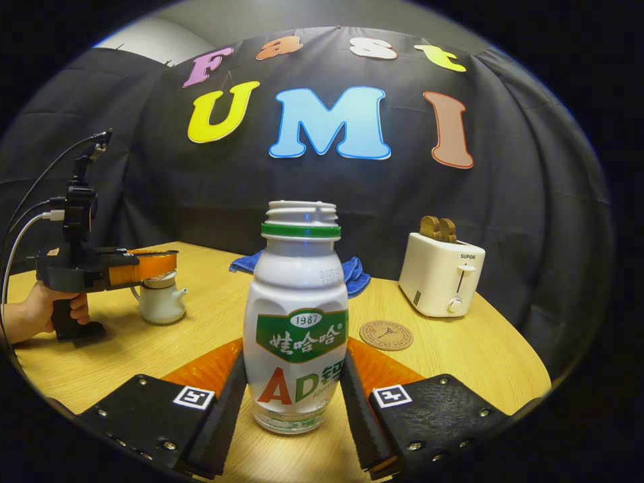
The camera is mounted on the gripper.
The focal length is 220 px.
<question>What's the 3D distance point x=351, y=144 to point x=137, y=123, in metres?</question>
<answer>The 3D distance between point x=351, y=144 and point x=137, y=123 comes to 1.057 m.</answer>
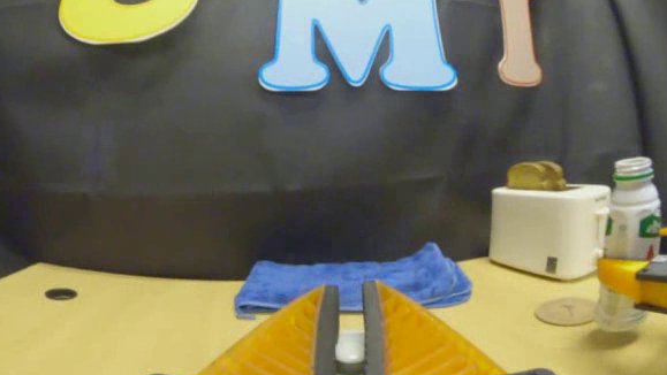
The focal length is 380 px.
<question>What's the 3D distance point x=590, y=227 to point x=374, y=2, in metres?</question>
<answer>The 3D distance between point x=590, y=227 and point x=374, y=2 comes to 0.617 m.</answer>
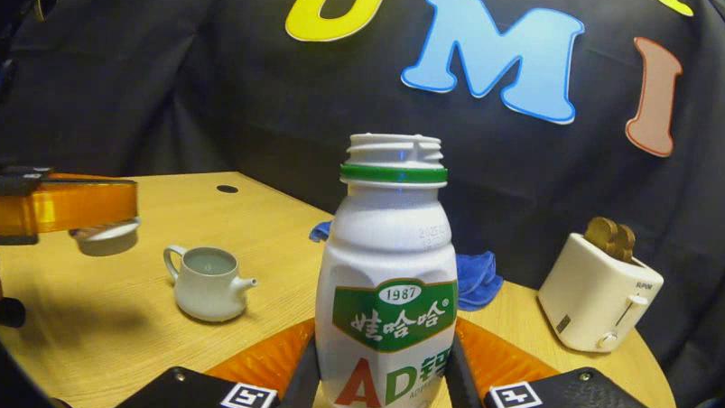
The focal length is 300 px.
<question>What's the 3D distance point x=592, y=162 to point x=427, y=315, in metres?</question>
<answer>The 3D distance between point x=592, y=162 and point x=427, y=315 comes to 0.558 m.</answer>
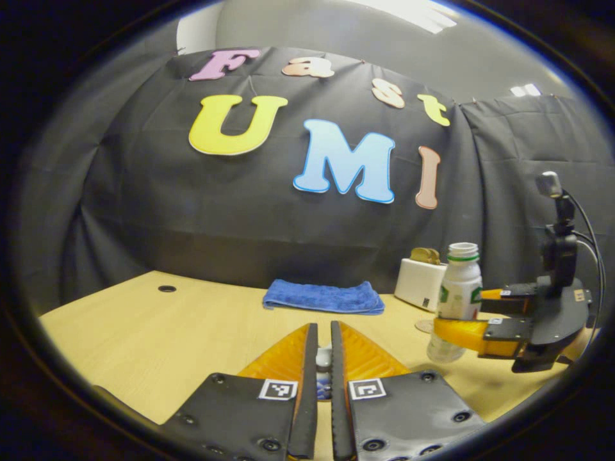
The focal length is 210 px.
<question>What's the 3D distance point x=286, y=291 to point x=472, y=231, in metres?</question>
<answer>The 3D distance between point x=286, y=291 and point x=472, y=231 comes to 0.892 m.</answer>
